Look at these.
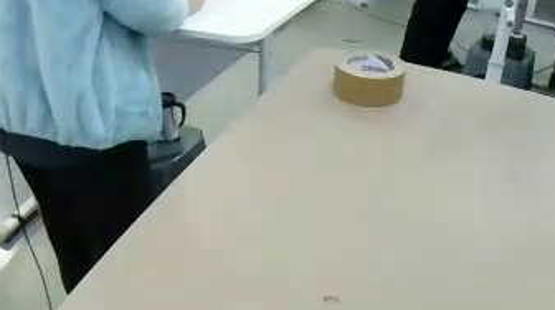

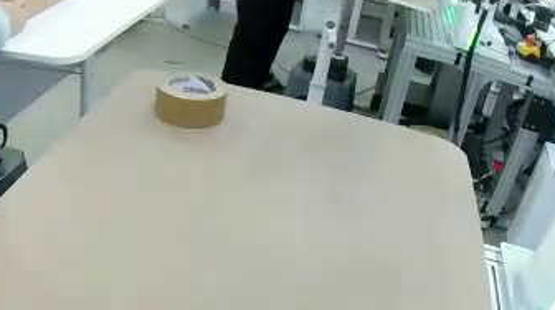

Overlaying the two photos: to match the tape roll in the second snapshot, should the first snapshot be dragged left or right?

left

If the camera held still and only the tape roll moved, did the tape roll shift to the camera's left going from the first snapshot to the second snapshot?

yes

